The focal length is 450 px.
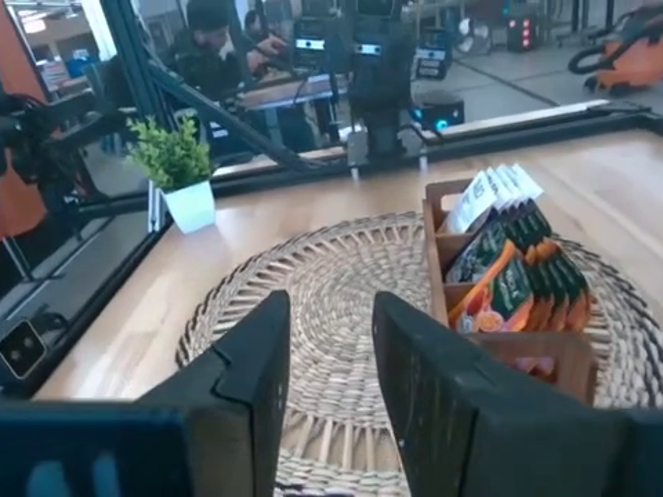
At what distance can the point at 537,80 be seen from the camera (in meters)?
3.361

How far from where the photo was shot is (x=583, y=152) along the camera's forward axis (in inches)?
25.25

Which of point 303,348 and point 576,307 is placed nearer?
point 576,307

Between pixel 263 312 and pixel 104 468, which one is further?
pixel 263 312

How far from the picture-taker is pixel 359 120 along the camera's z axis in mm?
708

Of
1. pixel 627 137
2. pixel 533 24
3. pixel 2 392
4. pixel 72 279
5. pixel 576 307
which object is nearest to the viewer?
pixel 576 307

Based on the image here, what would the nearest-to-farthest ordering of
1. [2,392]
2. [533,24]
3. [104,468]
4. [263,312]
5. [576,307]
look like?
[104,468], [263,312], [576,307], [2,392], [533,24]

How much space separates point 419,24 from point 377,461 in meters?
0.464

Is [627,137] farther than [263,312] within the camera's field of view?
Yes

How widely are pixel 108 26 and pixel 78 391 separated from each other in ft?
1.838

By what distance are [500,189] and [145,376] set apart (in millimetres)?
335

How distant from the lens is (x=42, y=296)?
0.532m

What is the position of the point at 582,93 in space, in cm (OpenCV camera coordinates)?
(181.1, -112.9, 340.5)

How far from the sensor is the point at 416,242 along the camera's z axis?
0.485 m

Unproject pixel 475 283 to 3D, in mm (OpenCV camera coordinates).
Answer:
(96, 24, 310)

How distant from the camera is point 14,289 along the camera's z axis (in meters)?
2.135

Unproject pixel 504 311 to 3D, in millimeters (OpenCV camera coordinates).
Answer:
(101, 37, 272)

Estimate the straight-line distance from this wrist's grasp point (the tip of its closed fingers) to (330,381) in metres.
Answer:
0.224

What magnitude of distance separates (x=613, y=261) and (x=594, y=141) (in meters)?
0.345

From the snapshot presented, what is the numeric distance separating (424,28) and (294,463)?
473 mm

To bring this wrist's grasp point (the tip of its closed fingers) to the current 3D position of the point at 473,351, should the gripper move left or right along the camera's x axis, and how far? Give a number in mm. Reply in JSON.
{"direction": "right", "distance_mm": 23}

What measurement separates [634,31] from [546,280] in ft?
12.737

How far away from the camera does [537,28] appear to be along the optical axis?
10.699 ft

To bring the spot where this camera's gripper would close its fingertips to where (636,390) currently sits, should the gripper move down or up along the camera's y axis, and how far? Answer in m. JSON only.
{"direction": "down", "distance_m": 0.065}

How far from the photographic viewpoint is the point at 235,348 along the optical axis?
7.4 centimetres

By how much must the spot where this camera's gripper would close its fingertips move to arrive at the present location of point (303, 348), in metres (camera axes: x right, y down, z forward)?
(-0.024, 0.061, 0.249)

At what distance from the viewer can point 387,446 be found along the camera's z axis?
10.41 inches
